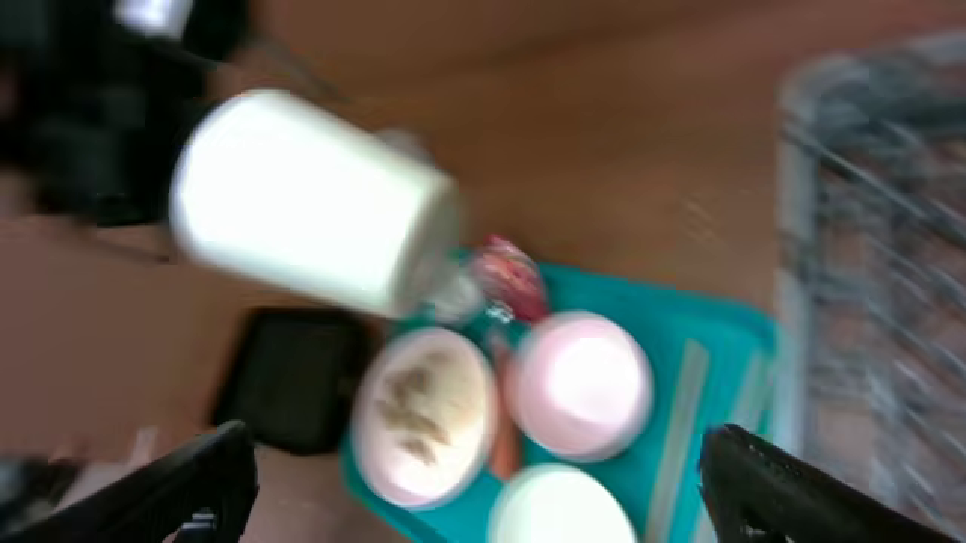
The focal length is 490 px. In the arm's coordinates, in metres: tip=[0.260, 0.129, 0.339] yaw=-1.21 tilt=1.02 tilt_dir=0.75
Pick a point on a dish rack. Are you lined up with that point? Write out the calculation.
Dish rack: pixel (870, 409)
Going straight down, the gripper lands at: (731, 506)
Offset right in the picture: about 0.100 m
Offset up in the picture: about 0.057 m
Picture right, in the arm's axes = (cos(yaw), sin(yaw)) = (cos(-1.21), sin(-1.21)) = (0.353, -0.936)
Picture up, in the arm's axes = (-sin(yaw), cos(yaw)) = (0.936, 0.353)
Move = offset right * picture right + offset up * picture up = 0.100 * (0.353, -0.936) + 0.057 * (0.936, 0.353) = (0.089, -0.073) m
Target = tip + move = (0.260, 0.129) + (0.089, -0.073) = (0.349, 0.056) m
Length of the move = sqrt(0.089^2 + (-0.073)^2) = 0.115 m
Lined up (within 0.02 m)? 0.115 >= 0.02, so no
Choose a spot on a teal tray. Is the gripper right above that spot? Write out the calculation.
Teal tray: pixel (669, 317)
Going straight down, the gripper lands at: (731, 506)
Offset right in the picture: about -0.020 m
Offset up in the picture: about 0.154 m
Picture right, in the arm's axes = (cos(yaw), sin(yaw)) = (cos(-1.21), sin(-1.21)) = (0.353, -0.936)
Picture up, in the arm's axes = (-sin(yaw), cos(yaw)) = (0.936, 0.353)
Move = offset right * picture right + offset up * picture up = -0.020 * (0.353, -0.936) + 0.154 * (0.936, 0.353) = (0.137, 0.073) m
Target = tip + move = (0.260, 0.129) + (0.137, 0.073) = (0.397, 0.202) m
Length of the move = sqrt(0.137^2 + 0.073^2) = 0.155 m
Lined up (within 0.02 m)? 0.155 >= 0.02, so no
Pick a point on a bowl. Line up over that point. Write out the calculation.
Bowl: pixel (584, 377)
Going straight down, the gripper lands at: (731, 506)
Offset right in the picture: about -0.102 m
Offset up in the picture: about 0.109 m
Picture right, in the arm's axes = (cos(yaw), sin(yaw)) = (cos(-1.21), sin(-1.21)) = (0.353, -0.936)
Picture up, in the arm's axes = (-sin(yaw), cos(yaw)) = (0.936, 0.353)
Move = offset right * picture right + offset up * picture up = -0.102 * (0.353, -0.936) + 0.109 * (0.936, 0.353) = (0.066, 0.134) m
Target = tip + move = (0.260, 0.129) + (0.066, 0.134) = (0.326, 0.263) m
Length of the move = sqrt(0.066^2 + 0.134^2) = 0.149 m
Lined up already (within 0.02 m)? 0.149 >= 0.02, so no
